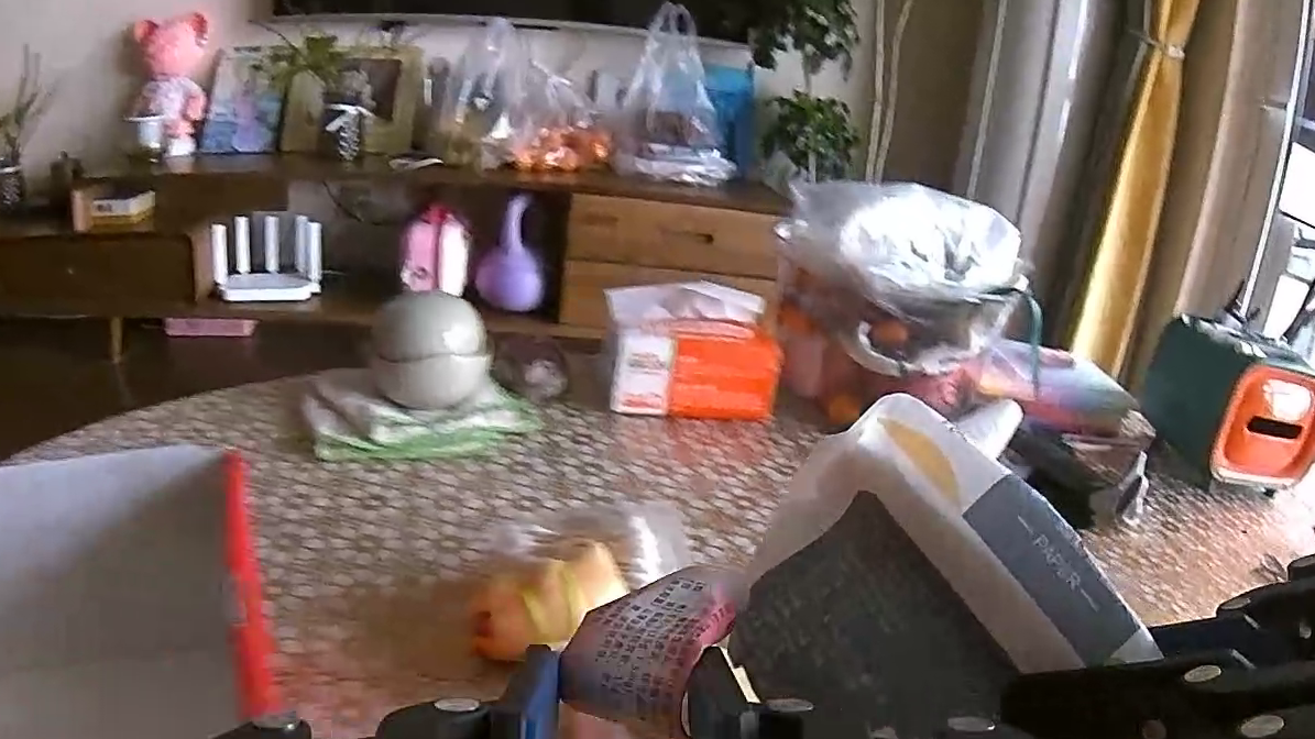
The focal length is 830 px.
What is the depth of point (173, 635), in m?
0.352
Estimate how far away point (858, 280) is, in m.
0.611
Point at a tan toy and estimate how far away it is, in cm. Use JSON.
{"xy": [529, 607], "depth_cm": 37.4}
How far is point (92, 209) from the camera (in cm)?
157.4
